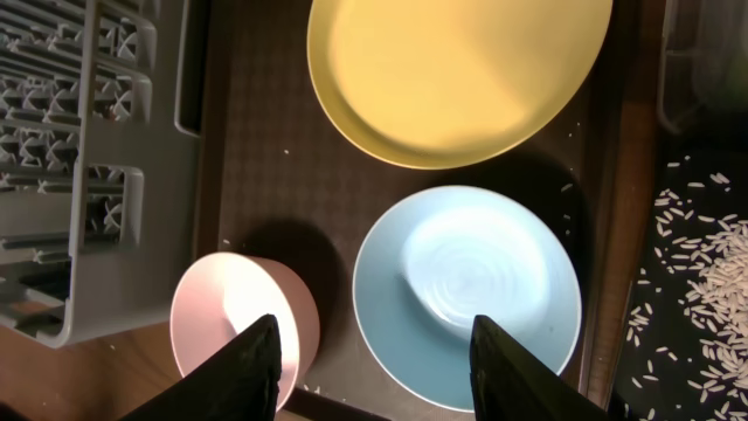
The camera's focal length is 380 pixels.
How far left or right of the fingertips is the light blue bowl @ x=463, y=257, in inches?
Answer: Right 2.3in.
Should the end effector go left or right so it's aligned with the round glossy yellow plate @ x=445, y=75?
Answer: Right.
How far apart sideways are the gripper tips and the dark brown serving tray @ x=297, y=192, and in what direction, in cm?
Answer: Left 5.8cm.
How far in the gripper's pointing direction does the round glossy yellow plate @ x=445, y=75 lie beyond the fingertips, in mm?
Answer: 188mm.
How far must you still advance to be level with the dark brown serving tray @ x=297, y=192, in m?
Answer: 0.201m.
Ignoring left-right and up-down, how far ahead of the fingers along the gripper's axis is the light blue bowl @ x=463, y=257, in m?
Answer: 0.135m.
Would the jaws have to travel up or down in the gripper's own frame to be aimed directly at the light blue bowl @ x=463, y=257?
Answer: Down.
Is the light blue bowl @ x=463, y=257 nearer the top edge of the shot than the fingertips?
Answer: Yes.
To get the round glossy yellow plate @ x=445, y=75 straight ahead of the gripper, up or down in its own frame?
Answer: Up.
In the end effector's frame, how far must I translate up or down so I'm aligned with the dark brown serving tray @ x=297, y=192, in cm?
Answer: Down 3.9cm.
